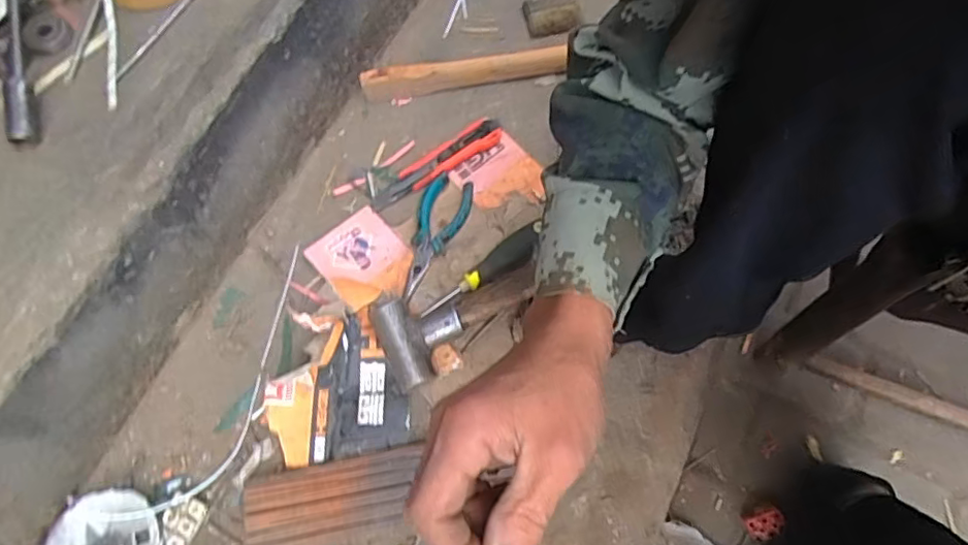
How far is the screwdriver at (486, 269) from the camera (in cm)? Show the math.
Edges: (420, 317), (540, 225)
Physical size across the view ≈ 16.3 cm
Size in the image = √((540 − 420)² + (317 − 225)²) = 151 px
Focal length ≈ 580 px
Distance from the camera = focal length × physical size / size in the image = 580 × 16.3 / 151 = 62.6 cm
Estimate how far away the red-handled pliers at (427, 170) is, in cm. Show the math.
Edges: (368, 195), (502, 128)
Physical size across the view ≈ 17.7 cm
Size in the image = √((502 − 368)² + (195 − 128)²) = 150 px
Distance from the camera = focal length × physical size / size in the image = 580 × 17.7 / 150 = 68.4 cm
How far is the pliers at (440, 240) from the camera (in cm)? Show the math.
Edges: (467, 183), (408, 300)
Physical size across the view ≈ 14.6 cm
Size in the image = √((467 − 408)² + (300 − 183)²) = 131 px
Distance from the camera = focal length × physical size / size in the image = 580 × 14.6 / 131 = 64.6 cm
